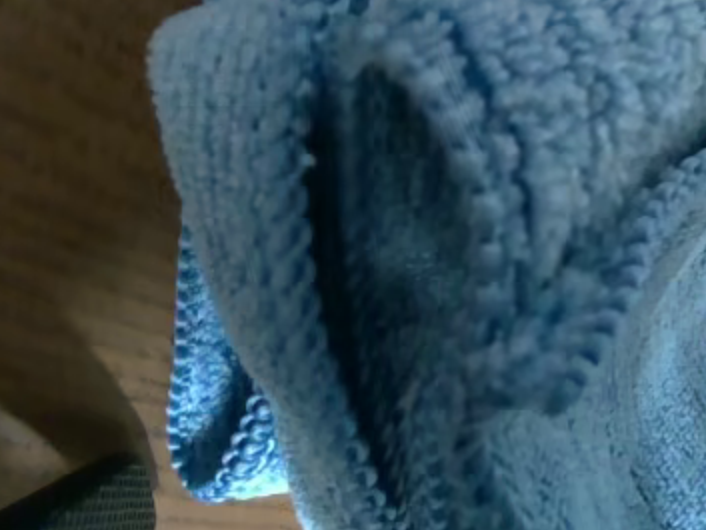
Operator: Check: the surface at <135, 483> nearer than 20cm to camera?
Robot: yes
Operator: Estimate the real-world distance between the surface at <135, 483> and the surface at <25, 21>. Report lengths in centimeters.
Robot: 6.2
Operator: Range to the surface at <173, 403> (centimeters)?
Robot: 9.6
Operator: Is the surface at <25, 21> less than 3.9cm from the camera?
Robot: no
